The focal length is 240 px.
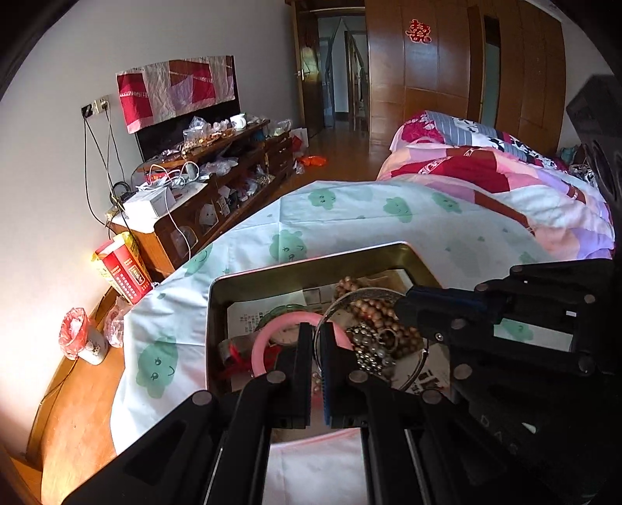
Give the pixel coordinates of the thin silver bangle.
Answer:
(330, 311)

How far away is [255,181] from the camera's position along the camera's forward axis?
1.524 m

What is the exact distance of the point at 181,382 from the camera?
0.168m

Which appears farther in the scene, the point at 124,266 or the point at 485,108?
the point at 485,108

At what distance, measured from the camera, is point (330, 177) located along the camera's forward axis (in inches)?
76.02

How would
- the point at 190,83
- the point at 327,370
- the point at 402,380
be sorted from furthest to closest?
the point at 190,83 > the point at 402,380 > the point at 327,370

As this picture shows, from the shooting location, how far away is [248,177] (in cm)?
146.2

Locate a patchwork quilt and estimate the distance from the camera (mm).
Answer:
(505, 183), 518 mm

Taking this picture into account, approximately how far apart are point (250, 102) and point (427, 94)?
195.0cm

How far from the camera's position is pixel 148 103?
2.494 ft

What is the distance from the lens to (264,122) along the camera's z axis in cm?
135.8

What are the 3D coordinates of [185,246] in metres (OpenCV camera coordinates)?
(-0.607, -0.101, 1.019)

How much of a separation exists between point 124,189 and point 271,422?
1425mm

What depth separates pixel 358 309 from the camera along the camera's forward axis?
0.692ft

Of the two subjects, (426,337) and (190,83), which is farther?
(190,83)

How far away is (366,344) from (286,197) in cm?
28.0

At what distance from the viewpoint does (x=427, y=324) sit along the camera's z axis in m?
0.104

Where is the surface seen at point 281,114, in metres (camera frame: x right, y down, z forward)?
(-0.346, -1.676, 2.202)

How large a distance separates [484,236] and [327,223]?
24.3 cm
